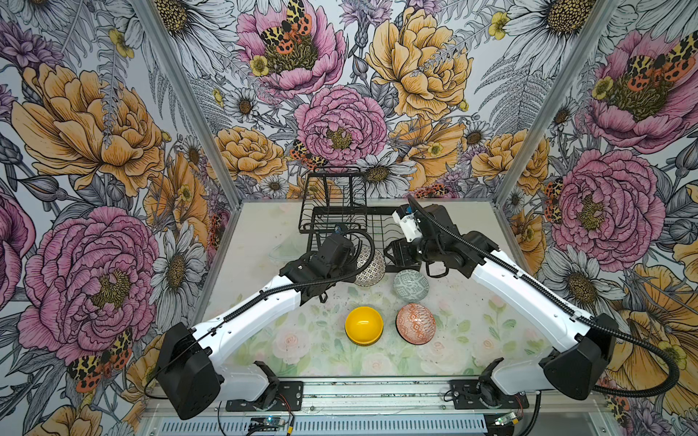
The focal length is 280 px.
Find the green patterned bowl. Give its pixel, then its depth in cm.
(411, 286), 95.8 cm
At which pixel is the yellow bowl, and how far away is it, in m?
(364, 325), 0.841 m
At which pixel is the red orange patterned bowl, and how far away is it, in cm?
(415, 323), 86.4 cm
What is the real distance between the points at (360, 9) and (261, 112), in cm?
45.0
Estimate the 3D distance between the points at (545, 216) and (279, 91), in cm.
101.8
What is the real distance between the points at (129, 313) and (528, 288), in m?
0.891
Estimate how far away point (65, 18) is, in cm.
53.7
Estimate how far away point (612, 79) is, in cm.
72.6
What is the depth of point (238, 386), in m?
0.552
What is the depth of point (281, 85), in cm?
89.5
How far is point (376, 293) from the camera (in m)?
0.955
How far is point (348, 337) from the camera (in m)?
0.794
